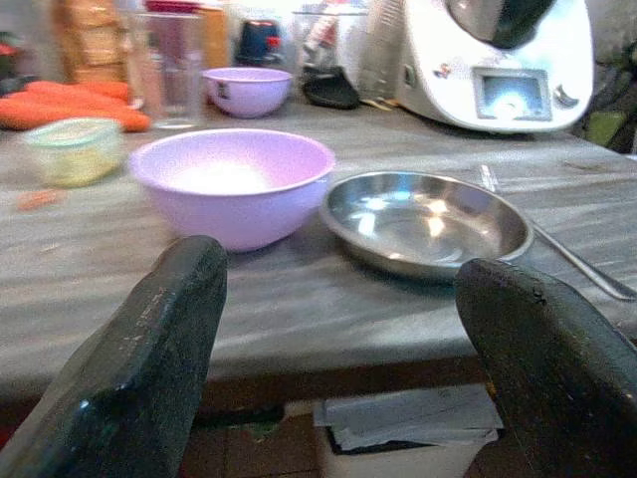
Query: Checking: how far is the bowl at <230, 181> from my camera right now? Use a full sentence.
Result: The camera is separated from the bowl at <230, 181> by 34.4 centimeters.
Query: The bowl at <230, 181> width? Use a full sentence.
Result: The width of the bowl at <230, 181> is 12.0 centimeters.
